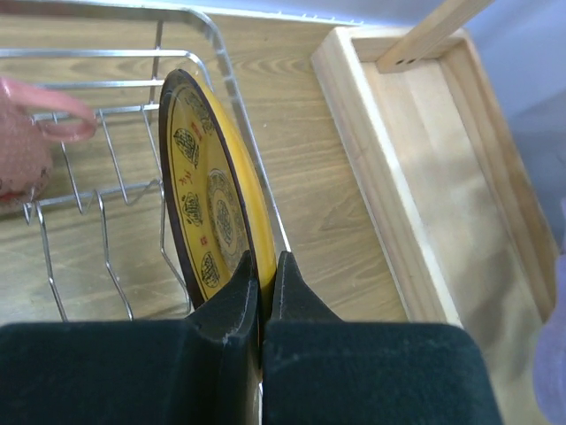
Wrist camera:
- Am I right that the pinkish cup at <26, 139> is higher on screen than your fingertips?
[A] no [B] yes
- B
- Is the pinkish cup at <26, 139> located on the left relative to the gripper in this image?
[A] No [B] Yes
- B
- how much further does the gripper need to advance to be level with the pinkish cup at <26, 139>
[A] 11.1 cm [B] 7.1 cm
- B
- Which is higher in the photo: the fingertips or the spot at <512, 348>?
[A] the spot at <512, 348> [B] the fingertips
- B
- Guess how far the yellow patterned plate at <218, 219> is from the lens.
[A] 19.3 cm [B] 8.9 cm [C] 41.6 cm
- A
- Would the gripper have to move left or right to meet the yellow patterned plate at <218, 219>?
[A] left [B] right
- A
